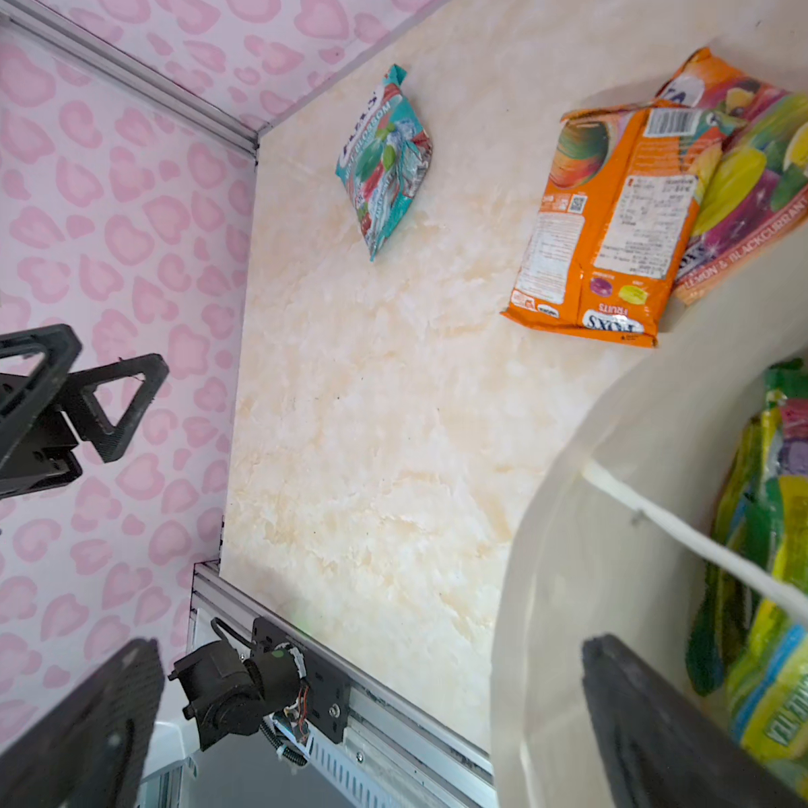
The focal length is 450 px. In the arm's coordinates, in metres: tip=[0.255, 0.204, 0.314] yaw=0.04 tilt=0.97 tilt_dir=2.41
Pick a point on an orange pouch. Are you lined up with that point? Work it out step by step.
Orange pouch: at (635, 161)
Where the gripper would land if lowered vertically: (514, 604)
Error right in the image: about -0.003 m
Error up in the image: about 0.235 m
Image right, in the arm's axes = (cos(yaw), sin(yaw)) = (cos(0.04), sin(0.04)) = (0.999, 0.040)
Image up, in the arm's axes = (-sin(yaw), cos(yaw)) = (-0.040, 0.999)
Move = error right * image right + error up * image up = -0.003 * (0.999, 0.040) + 0.235 * (-0.040, 0.999) = (-0.012, 0.235) m
Target = tip + move = (0.255, 0.204) + (-0.012, 0.235) = (0.243, 0.439) m
Distance to move = sqrt((-0.012)^2 + 0.235^2) = 0.235 m
Lined up (within 0.02 m)? 0.235 >= 0.02, so no
